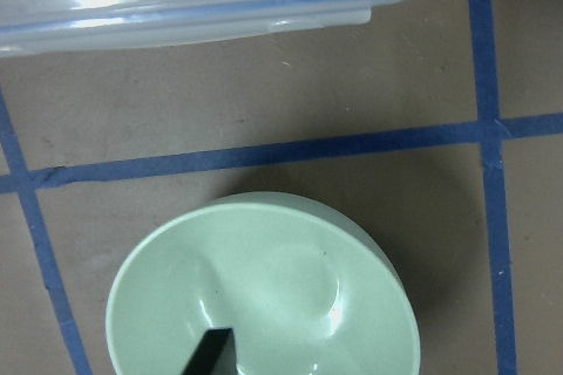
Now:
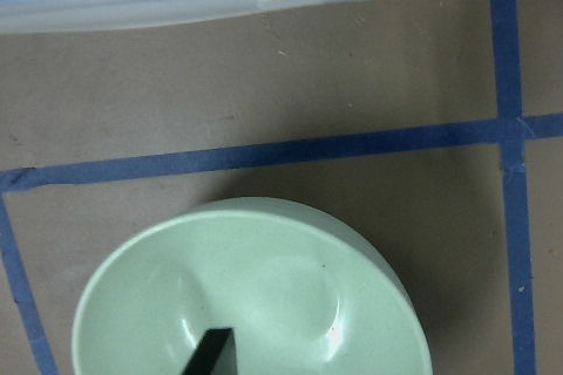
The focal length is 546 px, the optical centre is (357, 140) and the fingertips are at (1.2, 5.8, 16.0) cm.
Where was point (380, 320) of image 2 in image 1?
[376, 302]
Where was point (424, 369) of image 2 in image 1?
[413, 346]
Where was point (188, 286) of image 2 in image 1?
[204, 272]
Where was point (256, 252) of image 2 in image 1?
[264, 241]
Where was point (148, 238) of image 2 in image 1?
[169, 230]
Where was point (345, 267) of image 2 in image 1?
[344, 254]
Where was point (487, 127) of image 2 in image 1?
[468, 128]
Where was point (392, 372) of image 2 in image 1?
[386, 346]
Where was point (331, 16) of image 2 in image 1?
[330, 32]
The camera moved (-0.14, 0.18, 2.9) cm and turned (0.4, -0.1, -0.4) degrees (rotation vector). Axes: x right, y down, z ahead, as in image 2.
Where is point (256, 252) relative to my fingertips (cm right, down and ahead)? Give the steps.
Match in image 1: (264, 241)
Lens distortion: small
Without the rotation = (264, 241) rotated by (-0.4, 0.1, 0.4) degrees = (264, 244)
Shift in x = 264 - 256 = 8 px, too small to triangulate
Depth: about 24.4 cm
Right of the camera = (x - centre x) * depth / focal length = (256 - 357) * 24.4 / 546 = -4.5 cm
Down from the camera = (y - centre y) * depth / focal length = (252 - 140) * 24.4 / 546 = 5.0 cm
From the fingertips = (right, down, depth) - fingertips = (-4.5, 5.0, 24.4) - (1.2, 5.8, 16.0) = (-5.7, -0.8, 8.4) cm
If I closed now, would that point be between the fingertips? no
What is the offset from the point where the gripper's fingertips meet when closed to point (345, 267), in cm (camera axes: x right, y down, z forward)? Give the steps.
Match in image 1: (344, 254)
Lens distortion: small
Without the rotation = (344, 254) rotated by (-0.4, 0.1, 0.4) degrees = (344, 258)
Shift in y = 258 - 267 = -9 px, too small to triangulate
Depth: about 23.7 cm
Right of the camera = (x - centre x) * depth / focal length = (345 - 357) * 23.7 / 546 = -0.5 cm
Down from the camera = (y - centre y) * depth / focal length = (267 - 140) * 23.7 / 546 = 5.5 cm
From the fingertips = (right, down, depth) - fingertips = (-0.5, 5.5, 23.7) - (1.2, 5.8, 16.0) = (-1.7, -0.3, 7.7) cm
If I closed now, would that point be between the fingertips? no
